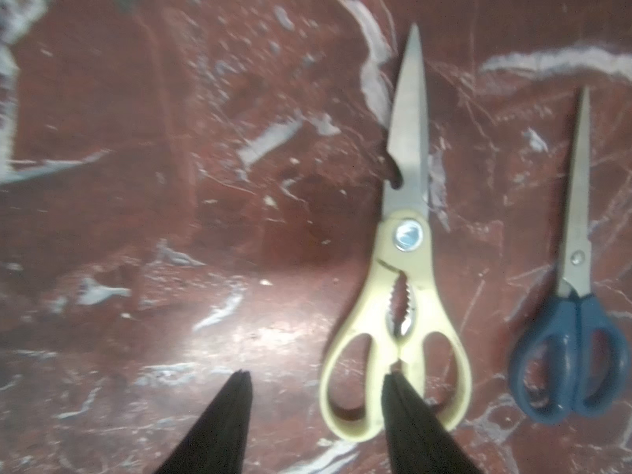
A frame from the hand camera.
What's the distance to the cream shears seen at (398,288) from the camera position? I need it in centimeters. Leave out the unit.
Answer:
14.7
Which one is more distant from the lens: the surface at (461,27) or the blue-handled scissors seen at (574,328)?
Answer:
blue-handled scissors seen at (574,328)
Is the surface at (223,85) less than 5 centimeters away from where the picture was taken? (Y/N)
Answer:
N.
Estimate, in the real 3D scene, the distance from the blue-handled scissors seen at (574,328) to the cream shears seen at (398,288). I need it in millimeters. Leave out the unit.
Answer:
97
